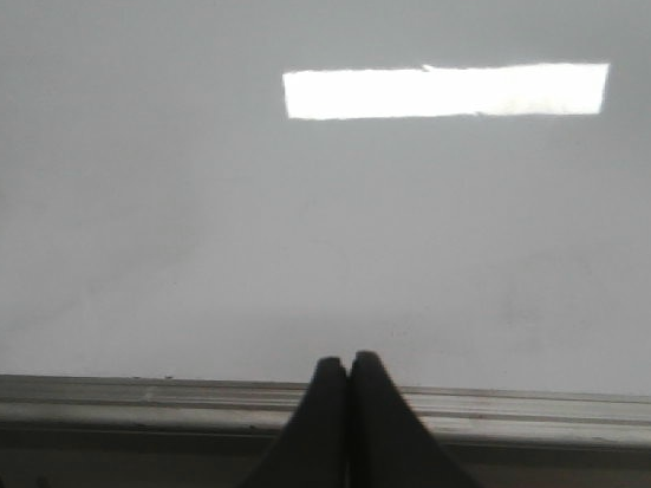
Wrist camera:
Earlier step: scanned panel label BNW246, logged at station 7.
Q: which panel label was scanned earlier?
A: The scanned panel label was BNW246.
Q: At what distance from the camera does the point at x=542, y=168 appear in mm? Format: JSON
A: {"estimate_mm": 250}
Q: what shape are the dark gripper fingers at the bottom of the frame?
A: They are tapered, narrowing toward the tips.
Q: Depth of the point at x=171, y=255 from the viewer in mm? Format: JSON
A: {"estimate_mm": 258}
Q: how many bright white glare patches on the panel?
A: There is one bright white patch.
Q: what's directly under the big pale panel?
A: A metallic-looking horizontal rail runs under the pale panel.
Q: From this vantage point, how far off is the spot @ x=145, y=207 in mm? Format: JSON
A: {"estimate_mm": 264}
